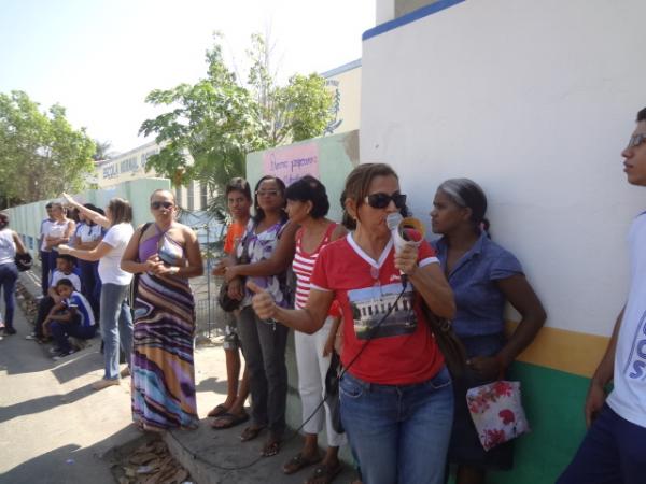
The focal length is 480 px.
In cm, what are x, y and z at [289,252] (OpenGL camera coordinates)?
(-23, -7, -318)

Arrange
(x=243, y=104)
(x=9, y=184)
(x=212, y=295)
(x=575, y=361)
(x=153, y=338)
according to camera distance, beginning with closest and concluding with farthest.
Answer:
(x=575, y=361), (x=153, y=338), (x=243, y=104), (x=212, y=295), (x=9, y=184)

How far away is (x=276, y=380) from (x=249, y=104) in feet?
15.5

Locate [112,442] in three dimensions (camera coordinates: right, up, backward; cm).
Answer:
(-174, -166, -394)

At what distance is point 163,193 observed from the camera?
3762 mm

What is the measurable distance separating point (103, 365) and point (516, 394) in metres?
5.05

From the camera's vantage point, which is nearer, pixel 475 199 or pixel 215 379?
pixel 475 199

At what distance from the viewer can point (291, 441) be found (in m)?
3.55

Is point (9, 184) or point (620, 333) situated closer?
point (620, 333)

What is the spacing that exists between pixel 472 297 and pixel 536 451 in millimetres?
842

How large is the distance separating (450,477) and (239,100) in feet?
18.3

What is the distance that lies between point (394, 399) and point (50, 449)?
11.1 ft

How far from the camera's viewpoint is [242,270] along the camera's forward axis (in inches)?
125

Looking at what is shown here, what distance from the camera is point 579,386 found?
215 centimetres

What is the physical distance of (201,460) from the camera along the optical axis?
3373 mm

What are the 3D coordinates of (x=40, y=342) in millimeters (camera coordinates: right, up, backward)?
(-4130, -1471, -6949)

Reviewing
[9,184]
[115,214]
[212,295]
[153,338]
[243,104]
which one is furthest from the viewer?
[9,184]

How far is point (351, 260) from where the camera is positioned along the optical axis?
1.92 meters

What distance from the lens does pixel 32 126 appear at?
2262cm

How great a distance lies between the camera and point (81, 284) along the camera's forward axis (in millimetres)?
7109

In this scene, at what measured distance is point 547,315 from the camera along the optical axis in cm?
226

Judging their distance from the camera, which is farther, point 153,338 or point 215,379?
point 215,379

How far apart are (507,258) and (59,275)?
640 cm
